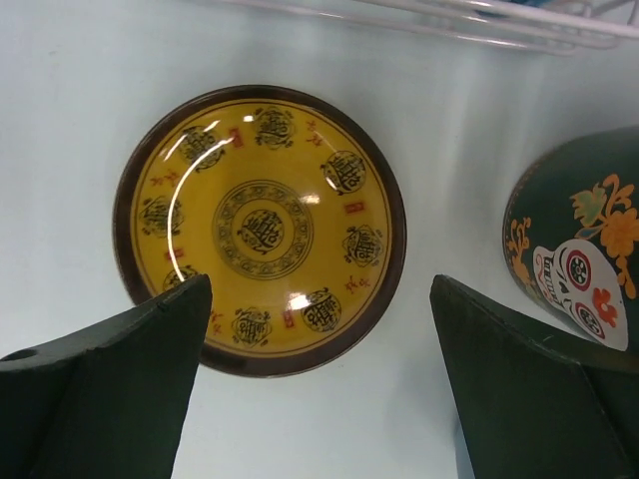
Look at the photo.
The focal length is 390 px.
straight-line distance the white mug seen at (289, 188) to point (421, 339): Not found.
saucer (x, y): (260, 228)
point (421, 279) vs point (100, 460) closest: Point (100, 460).
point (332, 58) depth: 0.210 m.
